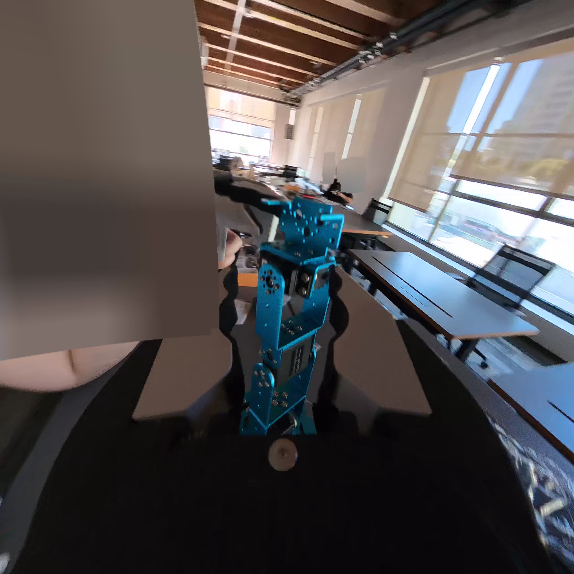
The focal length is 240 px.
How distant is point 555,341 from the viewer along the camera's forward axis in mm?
2397

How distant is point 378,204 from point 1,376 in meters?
3.442

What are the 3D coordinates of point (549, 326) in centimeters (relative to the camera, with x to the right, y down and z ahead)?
(266.2, 40.2, 244.4)

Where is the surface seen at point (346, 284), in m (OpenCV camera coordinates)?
(0.028, -0.001, 0.112)

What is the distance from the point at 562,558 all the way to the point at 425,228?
4.640 m

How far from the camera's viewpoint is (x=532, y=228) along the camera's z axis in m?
2.800

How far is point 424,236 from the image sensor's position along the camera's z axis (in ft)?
13.786

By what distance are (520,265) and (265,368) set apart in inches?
105.39

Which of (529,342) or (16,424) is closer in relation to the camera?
(16,424)

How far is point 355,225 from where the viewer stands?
2773mm

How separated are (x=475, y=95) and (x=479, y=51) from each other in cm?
46.3

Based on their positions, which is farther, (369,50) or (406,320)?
(369,50)

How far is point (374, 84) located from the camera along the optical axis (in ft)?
16.158

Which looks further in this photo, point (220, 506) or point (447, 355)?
point (447, 355)

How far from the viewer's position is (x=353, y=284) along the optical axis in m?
0.112

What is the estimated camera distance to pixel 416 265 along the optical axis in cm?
224.2

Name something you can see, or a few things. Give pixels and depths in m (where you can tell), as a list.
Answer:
- blue bracket assembly (295, 310)
- wooden beam ceiling (279, 46): 4.781 m
- chair (512, 279): 2.018 m

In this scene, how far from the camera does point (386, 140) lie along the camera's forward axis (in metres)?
4.695
